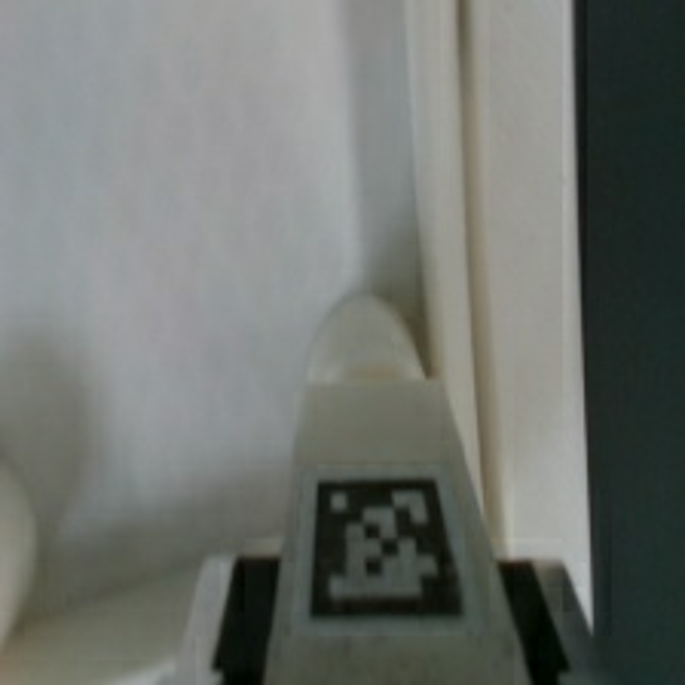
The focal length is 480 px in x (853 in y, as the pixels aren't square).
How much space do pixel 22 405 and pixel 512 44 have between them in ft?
0.442

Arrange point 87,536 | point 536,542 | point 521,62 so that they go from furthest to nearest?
1. point 87,536
2. point 536,542
3. point 521,62

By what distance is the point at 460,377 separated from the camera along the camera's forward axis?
11.2 cm

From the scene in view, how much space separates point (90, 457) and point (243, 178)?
63mm

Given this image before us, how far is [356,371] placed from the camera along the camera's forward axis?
0.373ft

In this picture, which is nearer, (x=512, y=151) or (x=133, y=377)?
(x=512, y=151)

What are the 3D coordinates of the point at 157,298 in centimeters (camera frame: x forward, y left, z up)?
(13.0, 5.1, 0.6)

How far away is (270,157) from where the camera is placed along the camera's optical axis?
0.125 m

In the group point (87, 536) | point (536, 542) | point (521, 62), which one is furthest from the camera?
point (87, 536)

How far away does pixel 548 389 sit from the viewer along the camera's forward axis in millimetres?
113

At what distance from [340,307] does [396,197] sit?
0.022 meters

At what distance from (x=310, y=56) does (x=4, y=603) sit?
4.48 inches

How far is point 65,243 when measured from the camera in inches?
4.97

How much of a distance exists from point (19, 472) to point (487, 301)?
130 millimetres

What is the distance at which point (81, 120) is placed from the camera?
12.1cm

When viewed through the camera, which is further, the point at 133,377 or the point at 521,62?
the point at 133,377

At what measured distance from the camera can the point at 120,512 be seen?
140 millimetres

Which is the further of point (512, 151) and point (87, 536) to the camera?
point (87, 536)

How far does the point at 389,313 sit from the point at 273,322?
0.032m

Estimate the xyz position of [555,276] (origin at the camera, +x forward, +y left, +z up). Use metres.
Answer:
(0.108, -0.046, 0.008)

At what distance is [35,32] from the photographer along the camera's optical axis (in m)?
0.117

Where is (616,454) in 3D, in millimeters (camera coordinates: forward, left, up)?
(147, -82, -20)

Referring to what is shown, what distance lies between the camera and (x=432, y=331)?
0.124 meters
